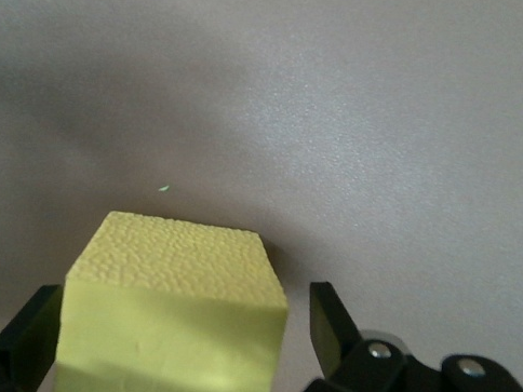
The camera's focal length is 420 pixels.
Distance of the yellow block at pixel (175, 305) from the lens?
A) 175mm
B) 288mm
C) 106mm
=> C
